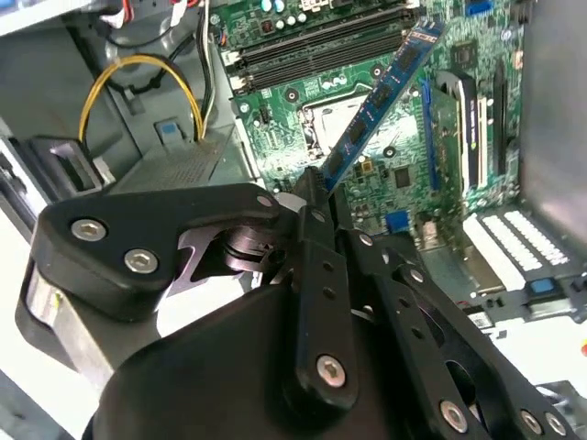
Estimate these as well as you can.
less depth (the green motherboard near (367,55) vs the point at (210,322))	the point at (210,322)
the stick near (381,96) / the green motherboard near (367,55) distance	17 centimeters
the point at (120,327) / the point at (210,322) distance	2 centimeters
